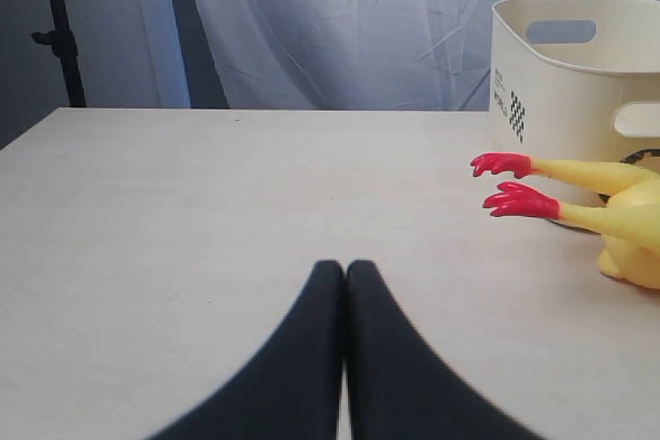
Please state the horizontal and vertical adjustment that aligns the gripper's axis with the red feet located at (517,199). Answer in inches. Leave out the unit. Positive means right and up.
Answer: +4.4, -3.2
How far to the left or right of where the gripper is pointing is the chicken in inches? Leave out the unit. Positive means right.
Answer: +7.6
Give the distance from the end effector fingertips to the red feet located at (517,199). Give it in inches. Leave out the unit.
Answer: 10.2
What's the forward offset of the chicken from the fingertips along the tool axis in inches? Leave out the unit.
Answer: 8.4
